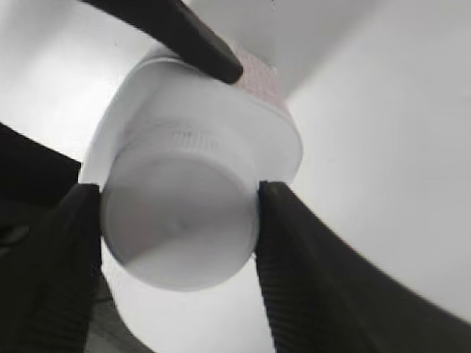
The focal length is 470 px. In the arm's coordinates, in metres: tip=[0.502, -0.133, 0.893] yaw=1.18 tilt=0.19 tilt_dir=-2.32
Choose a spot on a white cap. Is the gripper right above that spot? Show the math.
White cap: at (176, 243)
Going straight down, the gripper lands at: (181, 218)
Error right in the image ≈ 0.000 m
Error up in the image ≈ -0.001 m
Image right, in the arm's axes = (cos(yaw), sin(yaw)) = (cos(1.18), sin(1.18)) = (0.381, 0.925)
Image up, in the arm's axes = (-sin(yaw), cos(yaw)) = (-0.925, 0.381)
Move = error right * image right + error up * image up = 0.000 * (0.381, 0.925) + (-0.001) * (-0.925, 0.381) = (0.001, 0.000) m
New position = tip + move = (0.502, -0.133) + (0.001, 0.000) = (0.503, -0.133) m
Length of the move = sqrt(0.001^2 + 0.000^2) = 0.001 m
Lined up (within 0.02 m)? 0.001 < 0.02, so yes
